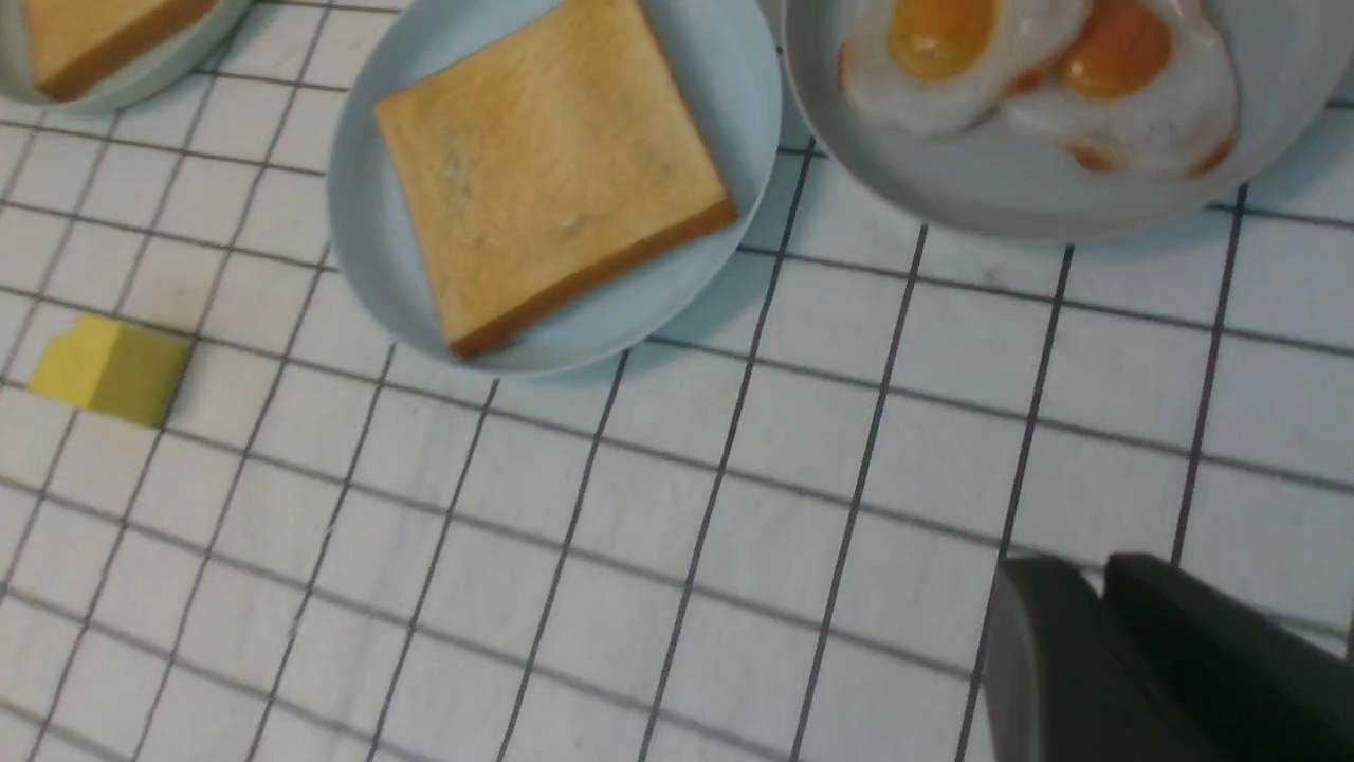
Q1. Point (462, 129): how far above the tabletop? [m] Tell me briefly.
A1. It's 0.028 metres up.

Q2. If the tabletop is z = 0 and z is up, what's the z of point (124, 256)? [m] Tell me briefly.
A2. Its height is 0.000 metres.

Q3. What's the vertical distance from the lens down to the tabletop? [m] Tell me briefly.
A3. It's 0.324 metres up.

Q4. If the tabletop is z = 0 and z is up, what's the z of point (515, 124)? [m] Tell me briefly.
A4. Its height is 0.029 metres.

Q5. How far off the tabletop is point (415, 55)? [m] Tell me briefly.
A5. It's 0.017 metres up.

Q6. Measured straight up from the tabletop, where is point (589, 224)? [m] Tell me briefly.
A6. Its height is 0.027 metres.

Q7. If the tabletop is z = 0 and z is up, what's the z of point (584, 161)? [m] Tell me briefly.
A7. It's 0.029 metres up.

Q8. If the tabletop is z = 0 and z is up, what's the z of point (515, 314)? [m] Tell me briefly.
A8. It's 0.019 metres up.

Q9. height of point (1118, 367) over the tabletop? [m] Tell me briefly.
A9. Its height is 0.000 metres.

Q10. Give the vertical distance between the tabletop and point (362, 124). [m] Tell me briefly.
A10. Its height is 0.020 metres.

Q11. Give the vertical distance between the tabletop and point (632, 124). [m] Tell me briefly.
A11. Its height is 0.028 metres.

